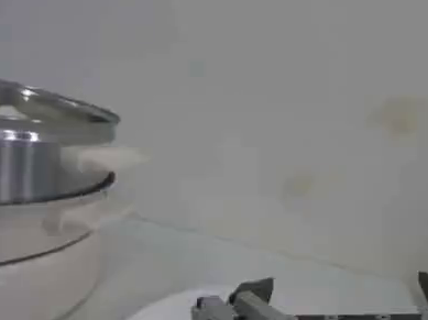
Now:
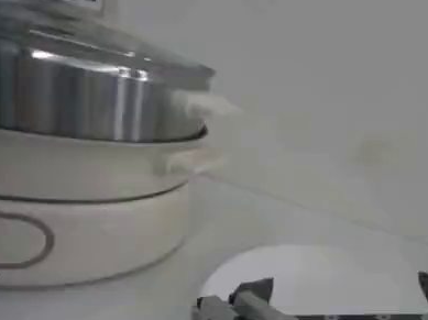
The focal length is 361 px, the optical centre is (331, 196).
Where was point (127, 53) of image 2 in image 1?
[13, 116]
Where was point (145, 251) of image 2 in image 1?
[45, 308]
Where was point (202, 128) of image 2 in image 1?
[108, 176]
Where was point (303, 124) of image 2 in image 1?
[228, 159]
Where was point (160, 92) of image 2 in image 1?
[53, 151]
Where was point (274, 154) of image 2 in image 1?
[200, 189]
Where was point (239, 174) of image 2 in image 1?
[165, 209]
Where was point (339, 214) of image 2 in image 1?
[268, 246]
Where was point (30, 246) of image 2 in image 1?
out of view
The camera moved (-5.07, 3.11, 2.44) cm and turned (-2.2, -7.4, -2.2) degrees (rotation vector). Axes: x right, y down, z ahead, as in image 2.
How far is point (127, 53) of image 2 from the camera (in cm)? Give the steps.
In image 1: (13, 116)
Lens distortion: too large to triangulate
Depth ≈ 29.7 cm
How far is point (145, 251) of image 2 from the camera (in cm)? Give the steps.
In image 1: (45, 308)
Lens distortion: too large to triangulate
Depth ≈ 37.3 cm
